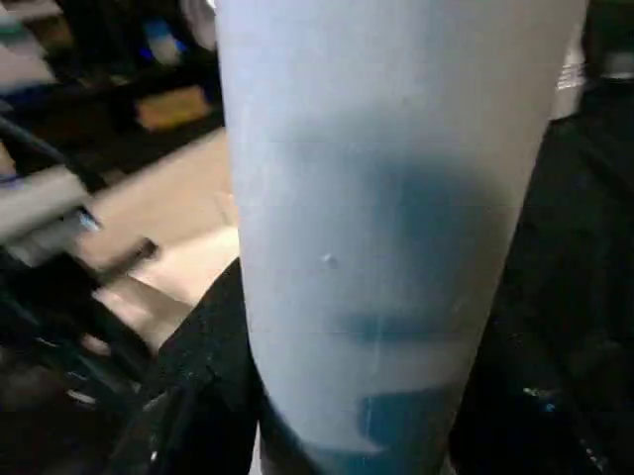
[INFO] pixel (x=380, y=415) depth value: 6.5 cm.
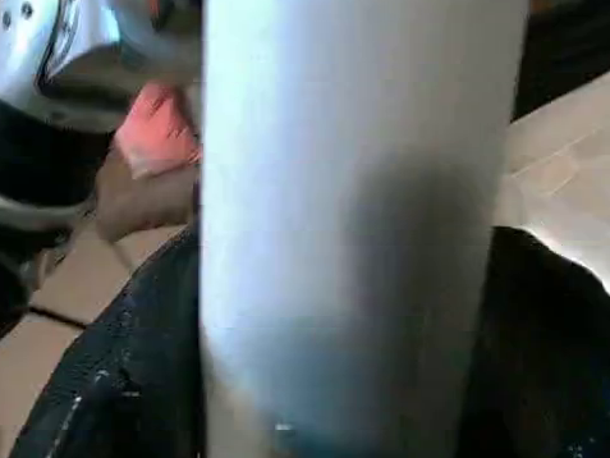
[INFO] the tube near (x=356, y=152) depth value: 5.9 cm.
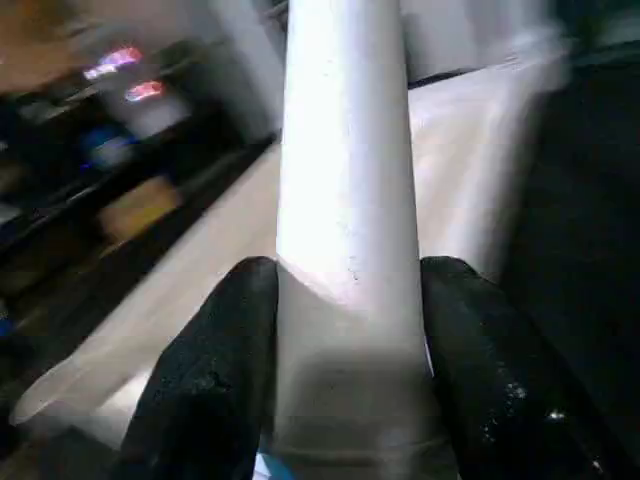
[INFO] the loose white leg near (x=345, y=151) depth value: 10.6 cm.
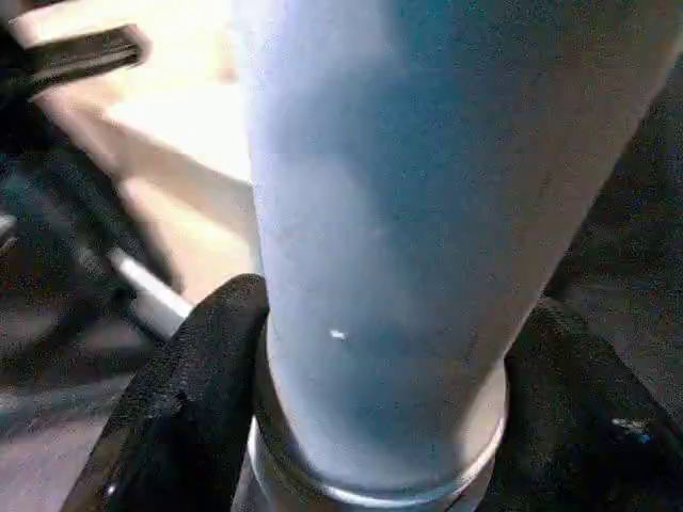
[INFO] pixel (x=108, y=225) depth value: 20.6 cm.
